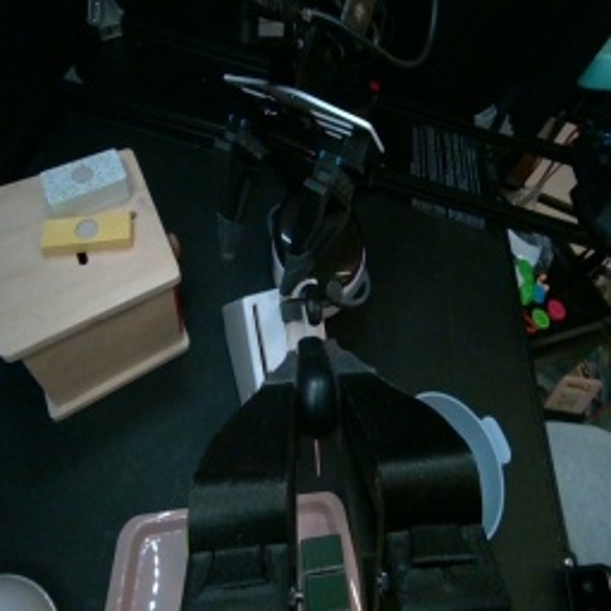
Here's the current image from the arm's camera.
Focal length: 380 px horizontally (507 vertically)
### Camera distance of point x=263, y=542? [inches] Number only.
2.8

### From the viewpoint of this shot, is point x=426, y=497 under 1.3 inches away? (Y/N)
N.

### Could you estimate how far point x=247, y=526 is from the camera? [inches] Number only.
2.8

